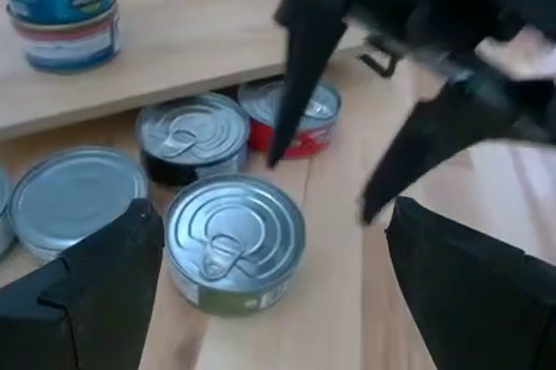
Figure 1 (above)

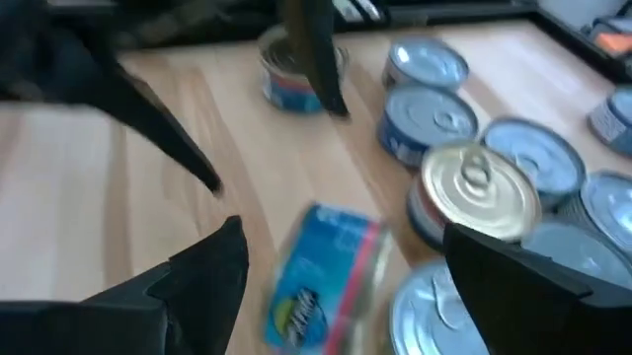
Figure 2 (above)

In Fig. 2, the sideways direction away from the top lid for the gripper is left.
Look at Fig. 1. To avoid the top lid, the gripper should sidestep right.
